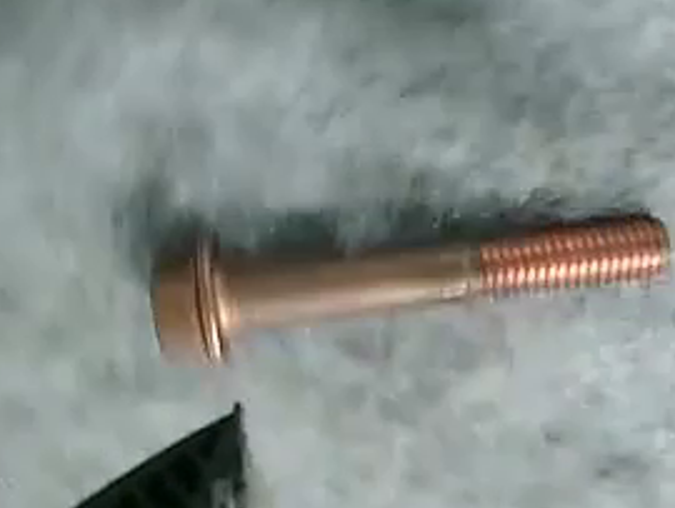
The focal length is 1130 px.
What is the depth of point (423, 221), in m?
0.17
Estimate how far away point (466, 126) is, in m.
0.16
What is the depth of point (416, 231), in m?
0.17
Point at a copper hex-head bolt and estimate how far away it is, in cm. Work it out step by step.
Position in the image: (211, 299)
Endpoints: (153, 303), (652, 277)
Span in pixels = sqrt((652 - 153)**2 + (303 - 277)**2) = 500 px
True span ~ 7.3 cm
Distance = focal length * true span / span in pixels = 1130 * 7.3 / 500 = 16.5 cm
